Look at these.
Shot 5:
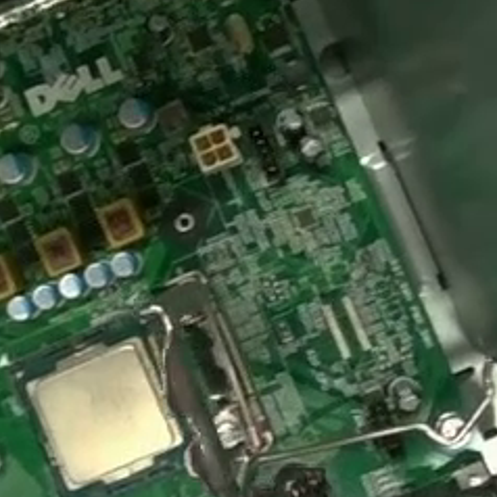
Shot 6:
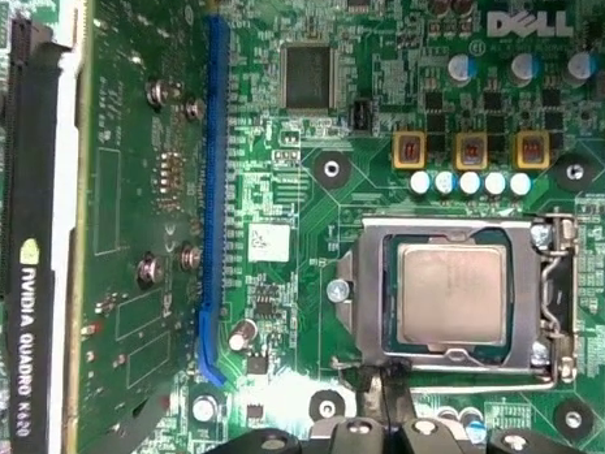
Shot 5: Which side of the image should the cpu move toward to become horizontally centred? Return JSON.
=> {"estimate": "right"}
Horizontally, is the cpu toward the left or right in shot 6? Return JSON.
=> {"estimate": "right"}
